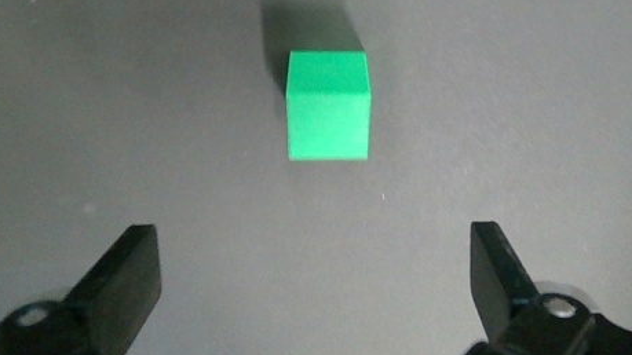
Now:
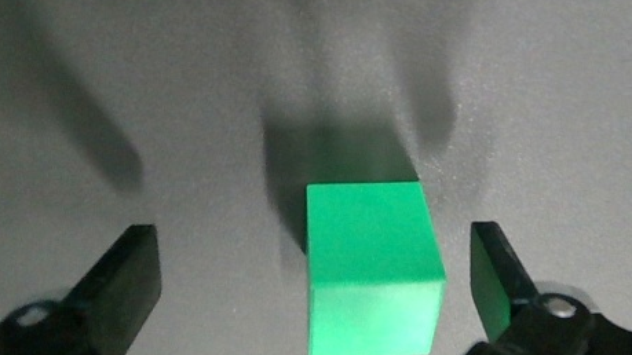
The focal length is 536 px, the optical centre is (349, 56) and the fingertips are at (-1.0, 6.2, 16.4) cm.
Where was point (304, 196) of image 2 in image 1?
[288, 58]
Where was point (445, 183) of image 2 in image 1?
[381, 54]
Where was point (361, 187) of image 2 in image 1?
[326, 54]
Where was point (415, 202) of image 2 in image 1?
[359, 60]
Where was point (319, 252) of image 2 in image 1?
[294, 81]
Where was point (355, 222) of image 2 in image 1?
[321, 70]
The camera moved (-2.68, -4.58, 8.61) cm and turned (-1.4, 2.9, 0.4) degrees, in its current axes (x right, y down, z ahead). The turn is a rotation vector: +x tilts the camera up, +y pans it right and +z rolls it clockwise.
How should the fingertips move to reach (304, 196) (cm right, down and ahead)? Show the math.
In image 1: (288, 58)
Lens distortion: small
Without the rotation = (288, 58) rotated by (1.4, -2.9, -0.4) degrees = (260, 45)
Shift in y = 45 − 196 = -151 px
Pixels from centre = 45 − 56 = -11 px
Depth = (focal length × move down − pixels from centre × move ahead) ÷ shift = (536 × (-4.58) − (-11) × 8.61) ÷ (-151) = (-2454.88 − (-94.71)) ÷ (-151) = -2360.17 ÷ (-151) = 15.6 cm
Right of the camera = (x − centre x) × depth ÷ focal length = (304 − 349) × 15.6 ÷ 536 = -1.3 cm
Down from the camera = (y − centre y) × depth ÷ focal length = (196 − 56) × 15.6 ÷ 536 = 4.1 cm
From the fingertips = (right, down, depth) − fingertips = (-1.3, 4.1, 15.6) − (-1.0, 6.2, 16.4) = (-0.3, -2.1, -0.8) cm
Is that point where the fingertips would close? no
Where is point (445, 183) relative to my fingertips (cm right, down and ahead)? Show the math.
In image 1: (381, 54)
Lens distortion: small
Without the rotation = (381, 54) rotated by (1.4, -2.9, -0.4) degrees = (354, 41)
Shift in y = 41 − 183 = -142 px
Pixels from centre = 41 − 56 = -15 px
Depth = (focal length × move down − pixels from centre × move ahead) ÷ shift = (536 × (-4.58) − (-15) × 8.61) ÷ (-142) = (-2454.88 − (-129.15)) ÷ (-142) = -2325.73 ÷ (-142) = 16.4 cm
Right of the camera = (x − centre x) × depth ÷ focal length = (445 − 349) × 16.4 ÷ 536 = 2.9 cm
Down from the camera = (y − centre y) × depth ÷ focal length = (183 − 56) × 16.4 ÷ 536 = 3.9 cm
From the fingertips = (right, down, depth) − fingertips = (2.9, 3.9, 16.4) − (-1.0, 6.2, 16.4) = (3.9, -2.3, 0.0) cm
Is that point where the fingertips would close? no
